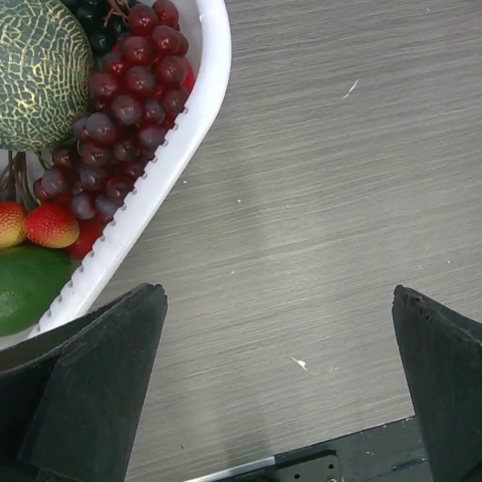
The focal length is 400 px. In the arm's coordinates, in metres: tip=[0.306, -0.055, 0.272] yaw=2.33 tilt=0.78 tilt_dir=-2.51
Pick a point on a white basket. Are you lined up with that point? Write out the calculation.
White basket: pixel (170, 167)
Spot straight below the gripper: (247, 235)
Offset right in the image: about -0.054 m
Offset up in the image: about 0.055 m
Image right, in the arm's axes = (cos(yaw), sin(yaw)) = (cos(2.33), sin(2.33)) = (-0.688, 0.725)
Image up, in the arm's axes = (-sin(yaw), cos(yaw)) = (-0.725, -0.688)
Move = offset right * image right + offset up * image up = -0.054 * (-0.688, 0.725) + 0.055 * (-0.725, -0.688) = (-0.003, -0.077) m
Goal = tip + move = (0.306, -0.055) + (-0.003, -0.077) = (0.303, -0.132) m
Distance to move = sqrt((-0.003)^2 + (-0.077)^2) = 0.077 m
Lined up (within 0.02 m)? 0.077 >= 0.02, so no
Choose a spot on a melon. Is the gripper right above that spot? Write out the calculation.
Melon: pixel (19, 65)
Spot straight below the gripper: (247, 235)
Offset right in the image: about -0.150 m
Offset up in the image: about 0.121 m
Image right, in the arm's axes = (cos(yaw), sin(yaw)) = (cos(2.33), sin(2.33)) = (-0.688, 0.725)
Image up, in the arm's axes = (-sin(yaw), cos(yaw)) = (-0.725, -0.688)
Move = offset right * image right + offset up * image up = -0.150 * (-0.688, 0.725) + 0.121 * (-0.725, -0.688) = (0.015, -0.192) m
Goal = tip + move = (0.306, -0.055) + (0.015, -0.192) = (0.321, -0.247) m
Distance to move = sqrt(0.015^2 + (-0.192)^2) = 0.193 m
Lined up (within 0.02 m)? 0.193 >= 0.02, so no
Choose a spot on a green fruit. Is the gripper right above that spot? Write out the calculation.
Green fruit: pixel (4, 291)
Spot straight below the gripper: (247, 235)
Offset right in the image: about -0.181 m
Offset up in the image: about -0.031 m
Image right, in the arm's axes = (cos(yaw), sin(yaw)) = (cos(2.33), sin(2.33)) = (-0.688, 0.725)
Image up, in the arm's axes = (-sin(yaw), cos(yaw)) = (-0.725, -0.688)
Move = offset right * image right + offset up * image up = -0.181 * (-0.688, 0.725) + (-0.031) * (-0.725, -0.688) = (0.147, -0.110) m
Goal = tip + move = (0.306, -0.055) + (0.147, -0.110) = (0.453, -0.165) m
Distance to move = sqrt(0.147^2 + (-0.110)^2) = 0.184 m
Lined up (within 0.02 m)? 0.184 >= 0.02, so no
